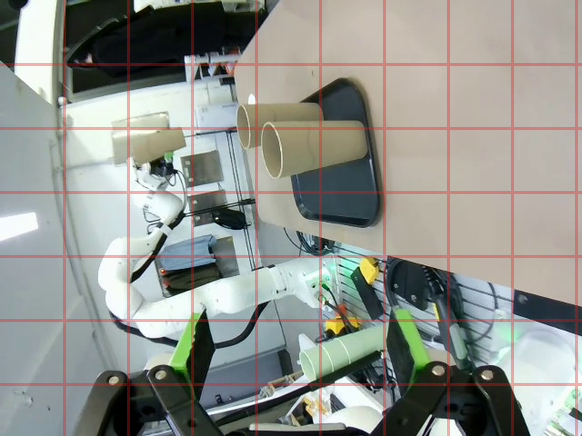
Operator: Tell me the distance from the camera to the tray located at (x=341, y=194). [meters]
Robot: The camera is separated from the tray located at (x=341, y=194) by 0.64 metres.
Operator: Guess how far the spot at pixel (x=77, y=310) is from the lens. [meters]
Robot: From the lens, the spot at pixel (x=77, y=310) is about 3.26 metres away.
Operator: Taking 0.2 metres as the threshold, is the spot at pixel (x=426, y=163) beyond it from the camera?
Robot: Yep
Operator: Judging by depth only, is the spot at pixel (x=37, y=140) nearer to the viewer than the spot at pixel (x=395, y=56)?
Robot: Nope
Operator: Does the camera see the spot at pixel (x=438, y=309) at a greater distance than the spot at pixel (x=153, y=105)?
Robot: Nope
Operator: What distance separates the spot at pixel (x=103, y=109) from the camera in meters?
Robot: The spot at pixel (x=103, y=109) appears at a camera distance of 3.72 metres.
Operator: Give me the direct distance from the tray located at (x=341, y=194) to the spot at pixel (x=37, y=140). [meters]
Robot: The vector from the tray located at (x=341, y=194) to the spot at pixel (x=37, y=140) has a length of 3.80 metres.
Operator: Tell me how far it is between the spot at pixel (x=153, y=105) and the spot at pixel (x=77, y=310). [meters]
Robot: The segment joining the spot at pixel (x=153, y=105) and the spot at pixel (x=77, y=310) has a length of 2.80 metres.
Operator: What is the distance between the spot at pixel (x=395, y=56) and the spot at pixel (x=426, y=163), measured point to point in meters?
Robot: The estimated distance from the spot at pixel (x=426, y=163) to the spot at pixel (x=395, y=56) is 0.16 metres.
